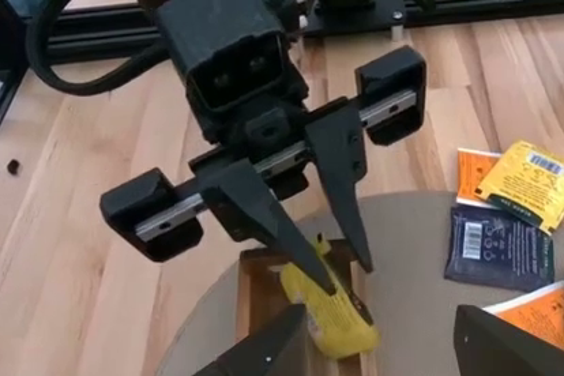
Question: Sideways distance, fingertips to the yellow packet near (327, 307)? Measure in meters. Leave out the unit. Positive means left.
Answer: 0.020

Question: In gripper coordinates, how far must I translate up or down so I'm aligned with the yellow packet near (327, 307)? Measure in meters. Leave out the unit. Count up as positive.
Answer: -0.061

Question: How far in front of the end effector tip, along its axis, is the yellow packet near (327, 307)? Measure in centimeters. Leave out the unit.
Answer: 12.1

